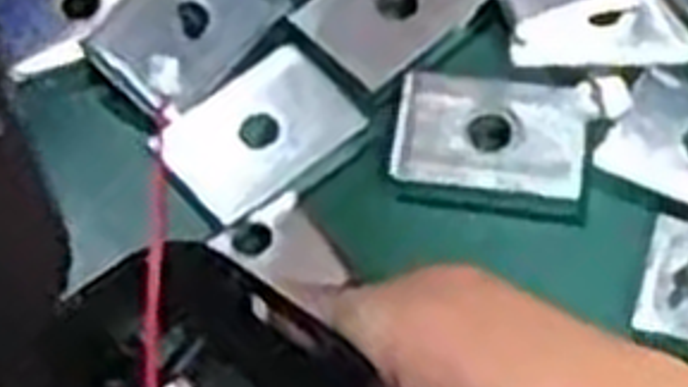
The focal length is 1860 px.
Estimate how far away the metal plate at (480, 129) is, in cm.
27.4
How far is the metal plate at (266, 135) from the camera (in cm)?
27.6
